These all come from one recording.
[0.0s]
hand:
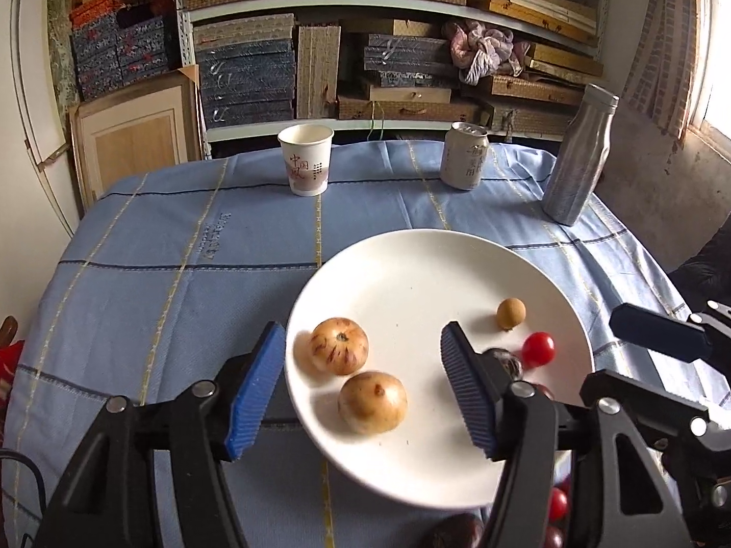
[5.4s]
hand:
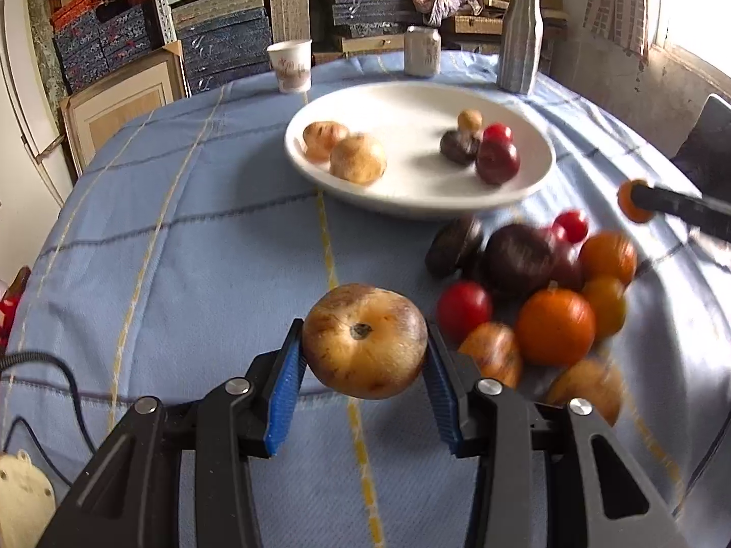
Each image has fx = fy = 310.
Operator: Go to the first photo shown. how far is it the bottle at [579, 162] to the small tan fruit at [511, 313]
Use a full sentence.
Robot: The estimated distance from the small tan fruit at [511, 313] to the bottle at [579, 162] is 26.3 centimetres.
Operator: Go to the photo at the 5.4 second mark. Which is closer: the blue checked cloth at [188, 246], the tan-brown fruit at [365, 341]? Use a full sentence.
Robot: Of the two, the blue checked cloth at [188, 246] and the tan-brown fruit at [365, 341], the one nearest the camera is the tan-brown fruit.
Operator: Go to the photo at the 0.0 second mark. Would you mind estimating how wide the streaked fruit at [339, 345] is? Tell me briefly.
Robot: The width of the streaked fruit at [339, 345] is 4.4 centimetres.
